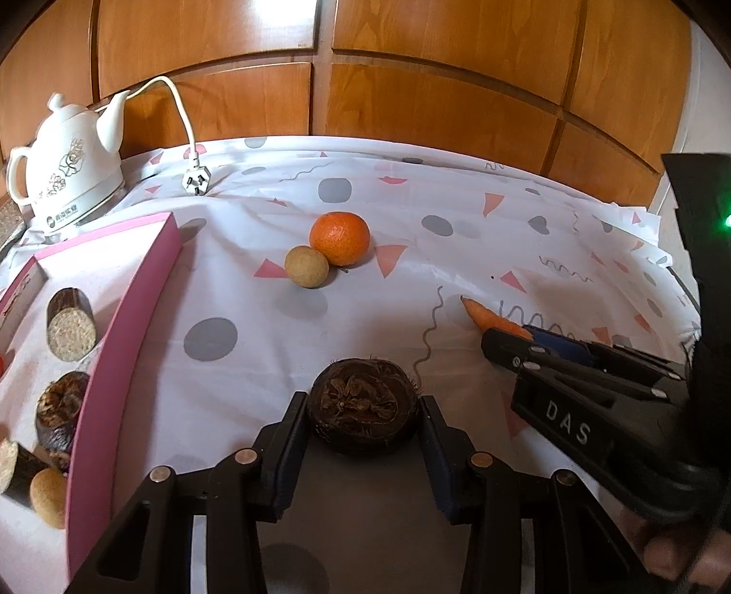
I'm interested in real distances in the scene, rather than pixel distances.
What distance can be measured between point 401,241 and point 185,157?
0.325 m

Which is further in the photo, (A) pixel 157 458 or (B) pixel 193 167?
(B) pixel 193 167

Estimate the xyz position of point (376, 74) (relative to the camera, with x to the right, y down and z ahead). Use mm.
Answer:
(15, -306, 320)

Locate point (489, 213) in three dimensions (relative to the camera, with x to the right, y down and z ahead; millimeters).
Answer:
(131, -90, 286)

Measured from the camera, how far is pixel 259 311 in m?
0.155

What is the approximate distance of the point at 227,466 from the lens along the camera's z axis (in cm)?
6.7

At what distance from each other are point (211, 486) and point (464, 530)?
9.3 cm

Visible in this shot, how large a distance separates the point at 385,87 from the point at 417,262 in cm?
29.2

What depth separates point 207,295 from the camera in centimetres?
15.9

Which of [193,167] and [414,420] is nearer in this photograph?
[414,420]

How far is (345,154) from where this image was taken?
1.219ft

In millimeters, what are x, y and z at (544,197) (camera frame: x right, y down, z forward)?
(277, -161, 381)

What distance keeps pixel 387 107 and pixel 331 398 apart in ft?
1.303

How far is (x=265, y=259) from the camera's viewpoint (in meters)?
0.190

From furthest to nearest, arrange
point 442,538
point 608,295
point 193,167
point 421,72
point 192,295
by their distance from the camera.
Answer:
point 421,72 > point 193,167 > point 608,295 > point 192,295 > point 442,538

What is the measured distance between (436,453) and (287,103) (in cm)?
43.0

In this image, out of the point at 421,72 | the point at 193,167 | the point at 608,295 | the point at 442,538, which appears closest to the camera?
the point at 442,538

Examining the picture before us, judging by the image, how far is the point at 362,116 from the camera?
362mm

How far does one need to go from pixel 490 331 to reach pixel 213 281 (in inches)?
6.59

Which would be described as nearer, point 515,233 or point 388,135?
point 515,233

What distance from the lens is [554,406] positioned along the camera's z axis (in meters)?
0.072

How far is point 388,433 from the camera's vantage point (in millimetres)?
96

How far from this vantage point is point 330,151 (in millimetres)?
370
